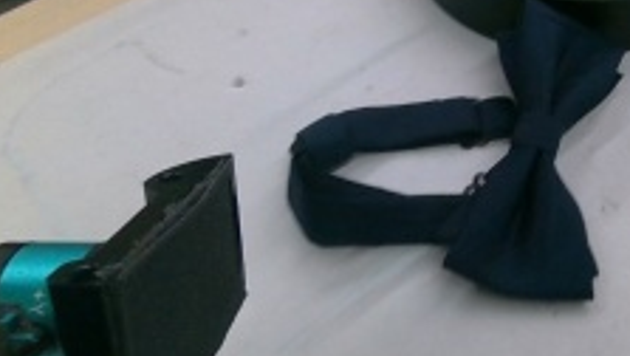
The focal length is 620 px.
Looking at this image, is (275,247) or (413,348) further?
(275,247)

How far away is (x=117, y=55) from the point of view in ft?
0.991

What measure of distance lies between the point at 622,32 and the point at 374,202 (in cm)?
13.1

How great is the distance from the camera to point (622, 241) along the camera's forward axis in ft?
0.642

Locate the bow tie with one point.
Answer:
(478, 193)

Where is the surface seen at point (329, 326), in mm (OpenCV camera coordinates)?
(5, 48, 201)

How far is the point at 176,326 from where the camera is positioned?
8.1cm

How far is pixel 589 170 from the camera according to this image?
0.215m

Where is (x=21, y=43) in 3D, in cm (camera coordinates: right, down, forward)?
(-15.4, -7.2, 35.2)

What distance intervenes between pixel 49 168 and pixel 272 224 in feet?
0.330

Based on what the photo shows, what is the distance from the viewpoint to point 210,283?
9.0cm

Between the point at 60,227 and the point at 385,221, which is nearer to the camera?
the point at 385,221

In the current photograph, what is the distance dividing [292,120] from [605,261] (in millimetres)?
134

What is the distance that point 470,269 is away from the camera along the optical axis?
0.625 feet

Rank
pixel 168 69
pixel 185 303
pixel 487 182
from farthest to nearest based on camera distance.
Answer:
pixel 168 69, pixel 487 182, pixel 185 303

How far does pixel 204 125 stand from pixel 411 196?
0.334 feet

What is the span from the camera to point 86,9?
1.180 feet

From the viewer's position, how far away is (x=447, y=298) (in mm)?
198
